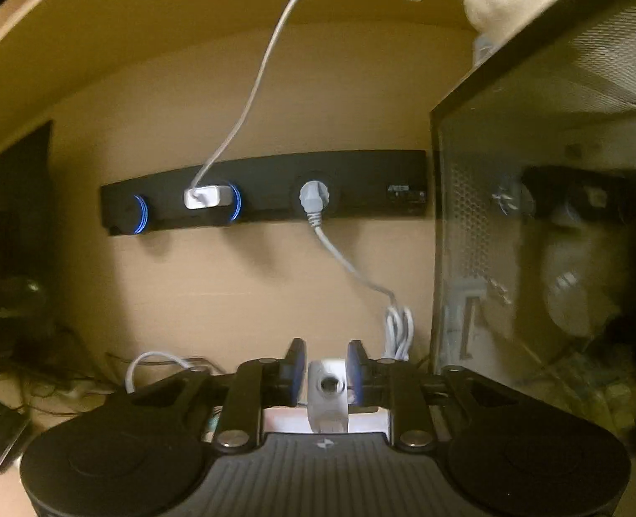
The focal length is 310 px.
Does the camera see the surface at (x=108, y=105) from a shorter distance than the surface at (x=194, y=381)? Answer yes or no.
No.
When you look at this picture and think about how far things are from the camera, which would you say is nearer, the surface at (x=235, y=331) or the surface at (x=273, y=119)? Reply in plain English.
The surface at (x=273, y=119), by the look of it.
How far off is the surface at (x=227, y=122) from whoever took this picture? Reply in plain English.
The depth is 385 mm.
Range to the surface at (x=274, y=139)? Reply in plain English.
383 mm from the camera.
what depth is the surface at (x=107, y=230) at
Reply in plain English.
Maybe 430 mm.
Can you measure the surface at (x=107, y=230) to the surface at (x=273, y=119)? Reply in plain English.
Around 322 mm, point to point.
